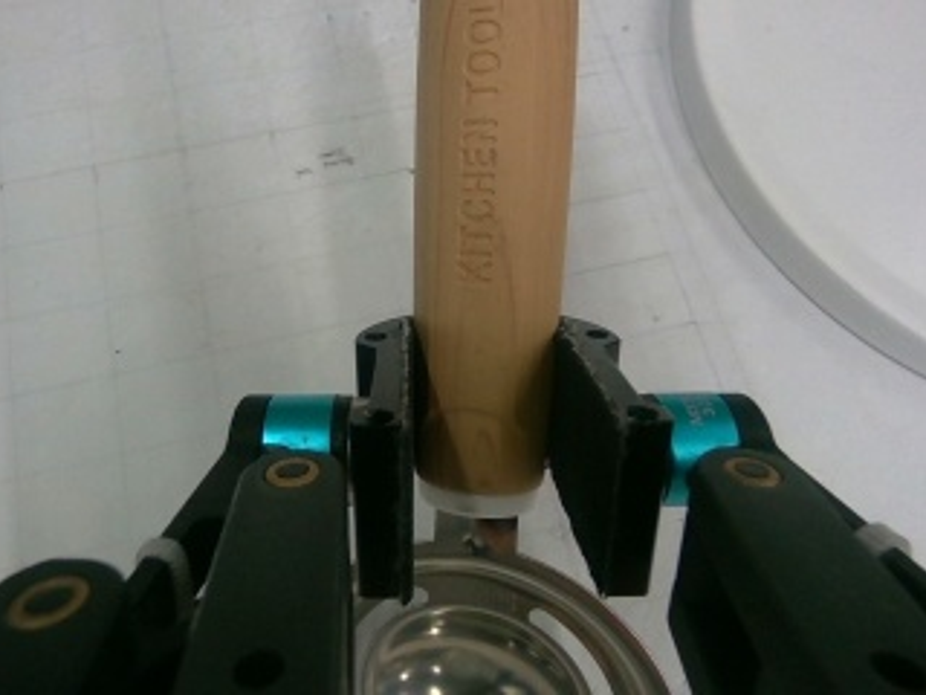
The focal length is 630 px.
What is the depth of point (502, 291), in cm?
8.7
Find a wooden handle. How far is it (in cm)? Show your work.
Location: (487, 218)
Edges: (414, 246), (562, 251)
Apparent size = √((562 − 414)² + (251 − 246)²) = 148 px
True size ≈ 2.1 cm
Depth = focal length × true size ÷ apparent size = 630 × 2.1 ÷ 148 = 8.9 cm
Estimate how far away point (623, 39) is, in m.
0.184
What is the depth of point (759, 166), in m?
0.159
